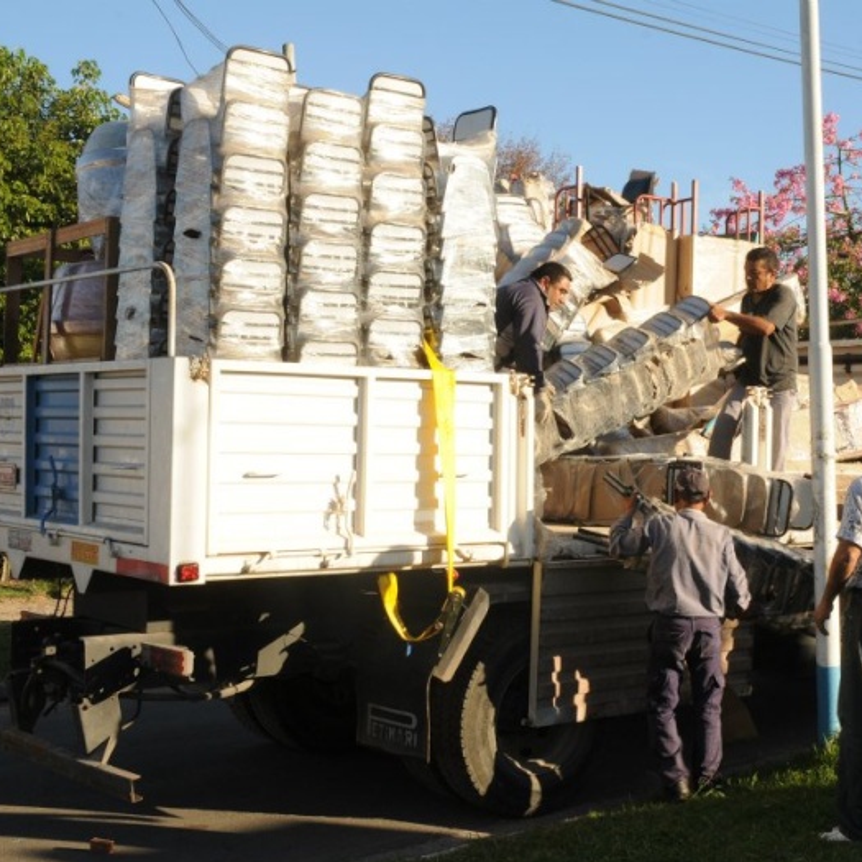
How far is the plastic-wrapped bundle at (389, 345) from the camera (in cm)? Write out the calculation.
Edges: (363, 342), (421, 342)
Actual size ≈ 27.3 cm
Size in the image = 421 − 363 = 58 px
Focal length ≈ 1420 px
Distance from the camera = focal length × actual size ÷ size in the image = 1420 × 27.3 ÷ 58 = 668.4 cm
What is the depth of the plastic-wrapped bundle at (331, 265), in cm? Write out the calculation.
Edges: (294, 265), (359, 265)
Actual size ≈ 30.3 cm
Size in the image = 359 − 294 = 65 px
Distance from the camera = focal length × actual size ÷ size in the image = 1420 × 30.3 ÷ 65 = 661.9 cm
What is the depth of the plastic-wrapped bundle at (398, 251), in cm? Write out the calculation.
Edges: (365, 249), (425, 249)
Actual size ≈ 28.8 cm
Size in the image = 425 − 365 = 60 px
Distance from the camera = focal length × actual size ÷ size in the image = 1420 × 28.8 ÷ 60 = 681.6 cm
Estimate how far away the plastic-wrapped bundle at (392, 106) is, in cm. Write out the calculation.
Edges: (364, 102), (426, 102)
Actual size ≈ 29.4 cm
Size in the image = 426 − 364 = 62 px
Distance from the camera = focal length × actual size ÷ size in the image = 1420 × 29.4 ÷ 62 = 673.4 cm
